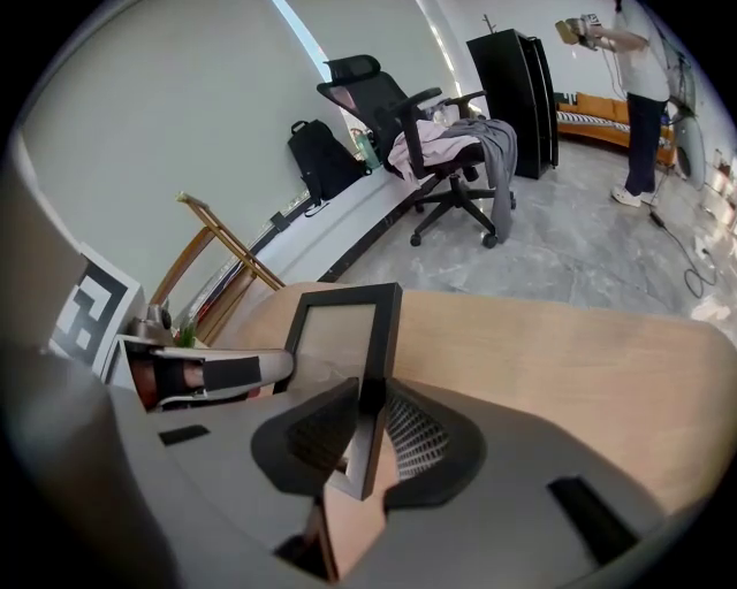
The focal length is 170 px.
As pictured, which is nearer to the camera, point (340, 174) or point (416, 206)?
point (340, 174)

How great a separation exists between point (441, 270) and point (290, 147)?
1.125 m

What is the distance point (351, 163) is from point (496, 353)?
1.216m

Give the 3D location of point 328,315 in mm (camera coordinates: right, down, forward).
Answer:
(-41, 21, 163)

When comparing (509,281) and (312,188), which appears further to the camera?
(312,188)

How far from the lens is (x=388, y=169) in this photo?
0.807 metres

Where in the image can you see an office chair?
(371, 97)

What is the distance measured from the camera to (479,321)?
157 millimetres

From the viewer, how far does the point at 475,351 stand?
14.4 cm

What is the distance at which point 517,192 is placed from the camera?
90.3cm

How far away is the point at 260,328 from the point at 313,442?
1.102 feet

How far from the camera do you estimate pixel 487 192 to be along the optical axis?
2.709 feet

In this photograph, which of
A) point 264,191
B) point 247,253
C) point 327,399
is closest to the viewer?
point 327,399

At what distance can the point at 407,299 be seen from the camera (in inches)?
8.34

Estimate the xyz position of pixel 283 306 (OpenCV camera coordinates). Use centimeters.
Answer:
(-17.8, 2.5, 33.4)

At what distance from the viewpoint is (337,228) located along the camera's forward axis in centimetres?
100.2

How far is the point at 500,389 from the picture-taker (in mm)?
116

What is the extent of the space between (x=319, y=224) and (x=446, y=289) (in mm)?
750
